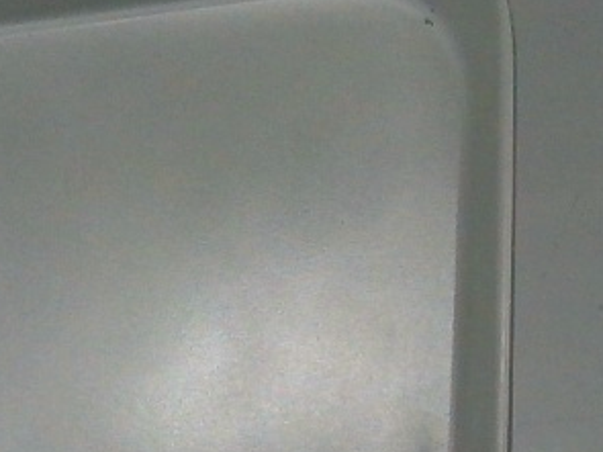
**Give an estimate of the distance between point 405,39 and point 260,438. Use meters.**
0.066m

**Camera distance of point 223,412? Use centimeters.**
11.5cm

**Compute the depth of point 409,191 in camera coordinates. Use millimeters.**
121mm

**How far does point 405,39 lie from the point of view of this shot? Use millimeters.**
132mm

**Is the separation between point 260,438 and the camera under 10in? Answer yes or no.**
Yes

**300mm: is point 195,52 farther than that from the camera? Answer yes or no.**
No

